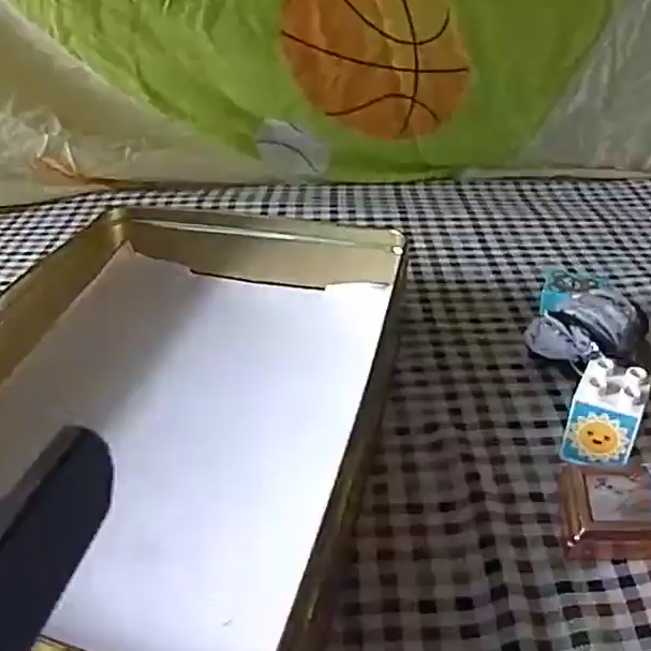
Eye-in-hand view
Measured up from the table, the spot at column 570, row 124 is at 6.3 cm.
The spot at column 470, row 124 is 6.3 cm above the table.
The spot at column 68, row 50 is 13.9 cm above the table.
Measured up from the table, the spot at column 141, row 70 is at 11.7 cm.
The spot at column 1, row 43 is 15.1 cm above the table.
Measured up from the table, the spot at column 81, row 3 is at 17.7 cm.
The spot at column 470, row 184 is 0.0 cm above the table.
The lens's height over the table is 20.9 cm.
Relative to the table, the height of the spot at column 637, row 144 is 4.4 cm.
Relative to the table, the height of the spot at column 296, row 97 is 8.9 cm.
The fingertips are 12.1 cm off the table.
